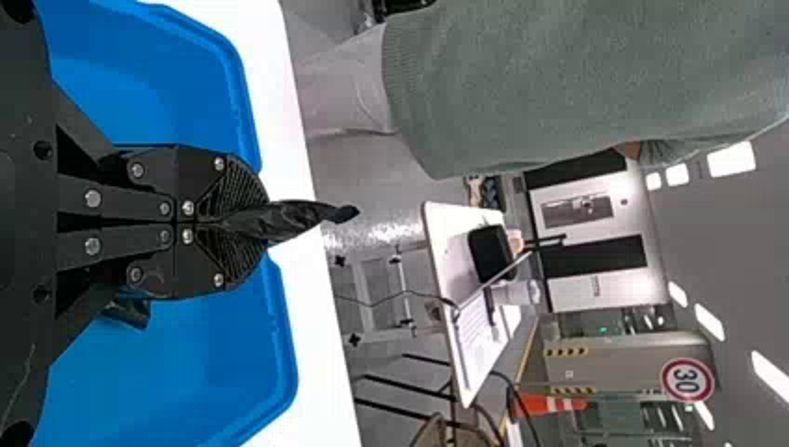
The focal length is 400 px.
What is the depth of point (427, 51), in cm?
66.6
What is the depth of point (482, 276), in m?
1.494
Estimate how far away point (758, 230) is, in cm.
392.8
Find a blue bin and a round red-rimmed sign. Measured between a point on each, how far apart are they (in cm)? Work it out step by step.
Blue bin: at (187, 382), depth ≈ 32.8 cm
Round red-rimmed sign: at (685, 375), depth ≈ 399.5 cm
Gap in the image plane ≈ 339.0 cm
Depth gap = 399.5 − 32.8 = 366.7 cm
Total distance = √(gap in the image plane² + depth gap²) = √(339.0² + 366.7²) = 499.4 cm
